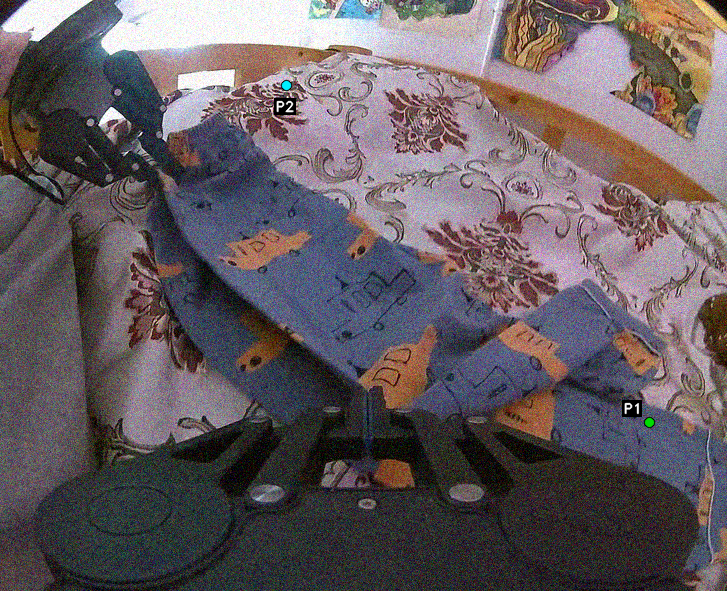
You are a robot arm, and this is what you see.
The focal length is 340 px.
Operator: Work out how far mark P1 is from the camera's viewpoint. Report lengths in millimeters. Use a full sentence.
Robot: As far as I can tell, mark P1 is 197 millimeters from the camera.
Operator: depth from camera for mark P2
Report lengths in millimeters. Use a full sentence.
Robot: As far as I can tell, mark P2 is 437 millimeters from the camera.
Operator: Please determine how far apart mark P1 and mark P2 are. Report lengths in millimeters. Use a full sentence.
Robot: The estimated distance from mark P2 to mark P1 is 622 millimeters.
